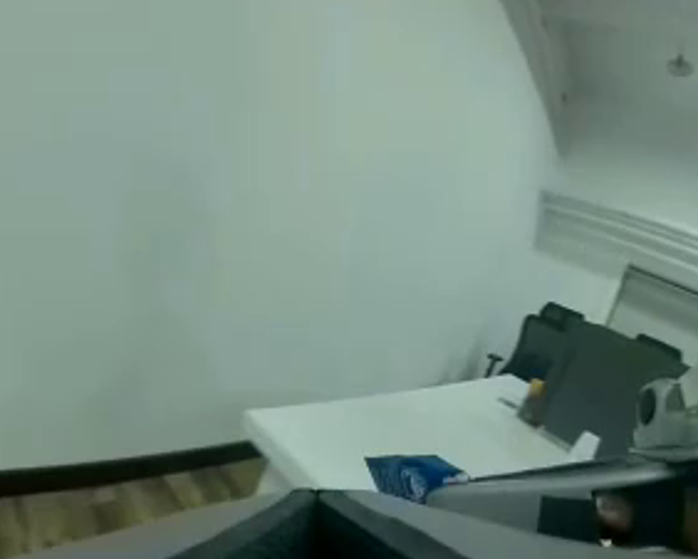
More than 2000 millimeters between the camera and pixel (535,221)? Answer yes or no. yes
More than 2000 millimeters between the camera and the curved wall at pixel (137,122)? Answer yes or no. no
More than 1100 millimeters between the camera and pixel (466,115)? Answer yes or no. yes
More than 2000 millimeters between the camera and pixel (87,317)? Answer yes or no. no
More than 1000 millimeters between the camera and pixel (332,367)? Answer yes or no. yes
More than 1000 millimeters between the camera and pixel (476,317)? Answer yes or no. yes
